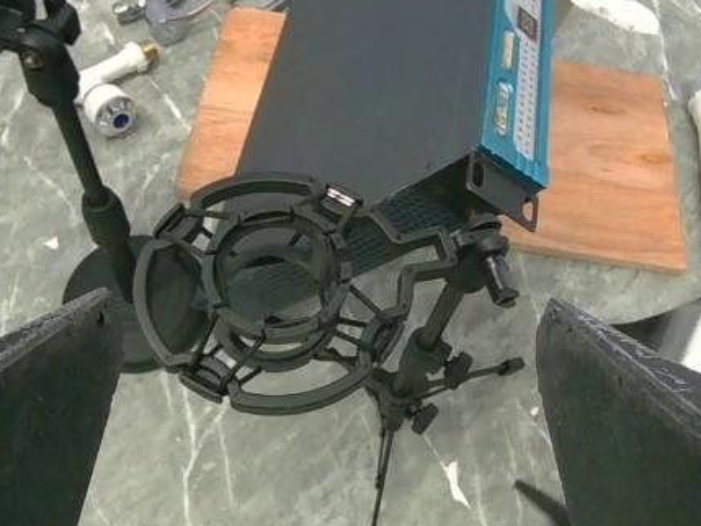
* **range the surface at x=510, y=126 to the surface at x=613, y=100:** 16 inches
* **range the surface at x=625, y=43 to the surface at x=634, y=126:** 5 inches
* **range the surface at x=125, y=523 to the surface at x=680, y=56:** 27 inches
* **the surface at x=510, y=126 depth from viewpoint:** 12 inches
